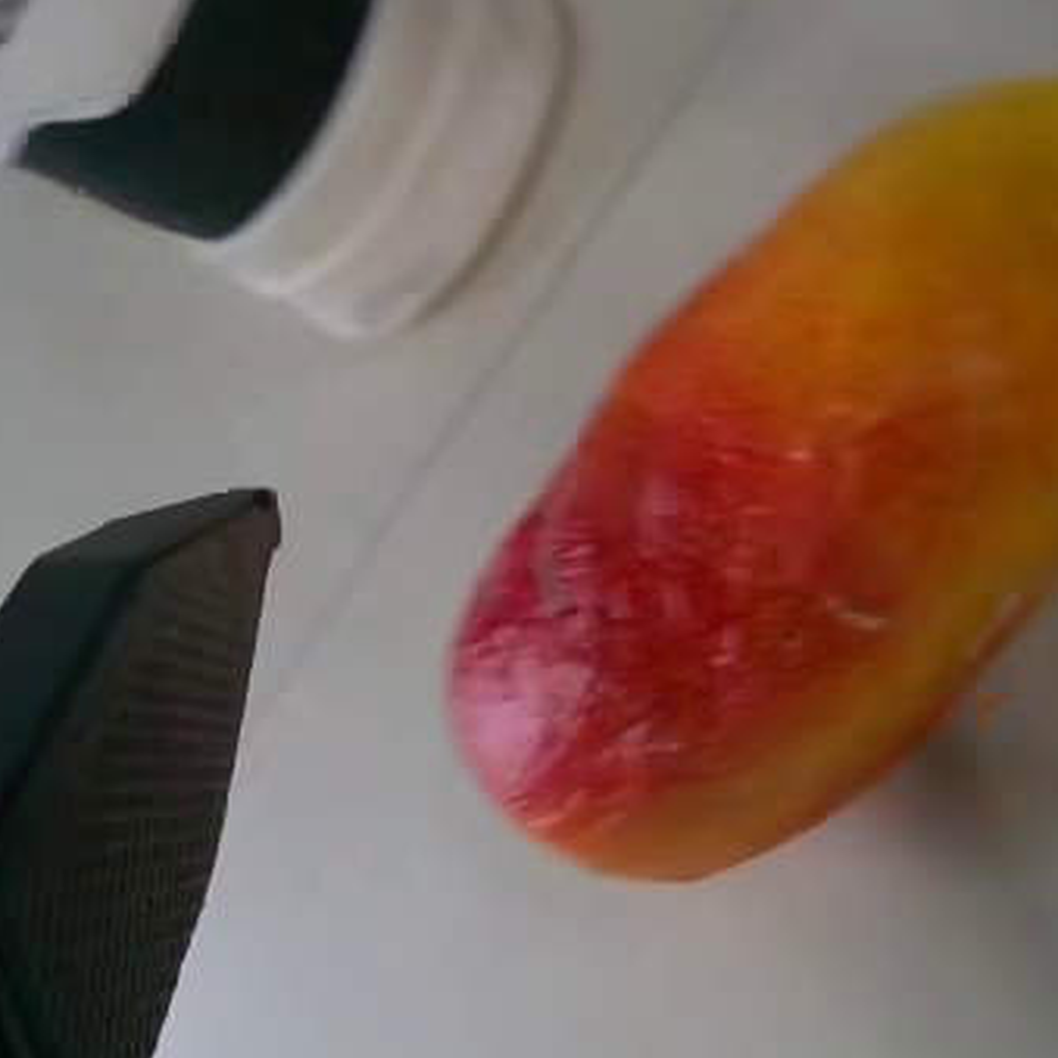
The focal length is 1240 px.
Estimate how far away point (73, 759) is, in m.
0.07
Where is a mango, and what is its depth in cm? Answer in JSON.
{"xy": [875, 460], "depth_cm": 11.4}
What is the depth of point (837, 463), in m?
0.12
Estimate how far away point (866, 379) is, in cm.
11.4
